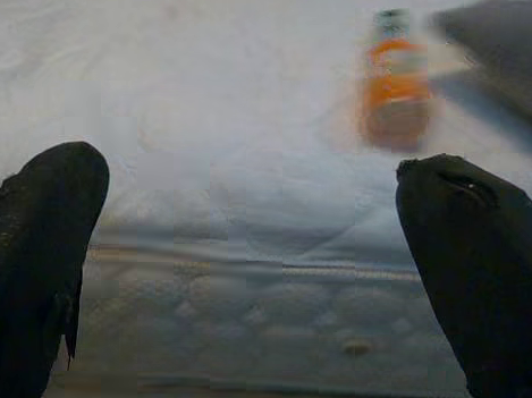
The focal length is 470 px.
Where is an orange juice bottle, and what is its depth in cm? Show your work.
Position in the image: (397, 98)
Edge pixels: (364, 78), (427, 78)
Apparent size = 427 - 364 = 63 px
Actual size ≈ 5.3 cm
Depth = focal length × actual size / apparent size = 470 × 5.3 / 63 = 39.5 cm
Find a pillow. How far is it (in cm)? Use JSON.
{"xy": [516, 33], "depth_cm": 36.0}
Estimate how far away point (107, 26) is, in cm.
57.7
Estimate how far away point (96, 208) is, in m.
0.10
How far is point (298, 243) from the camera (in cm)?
39.5
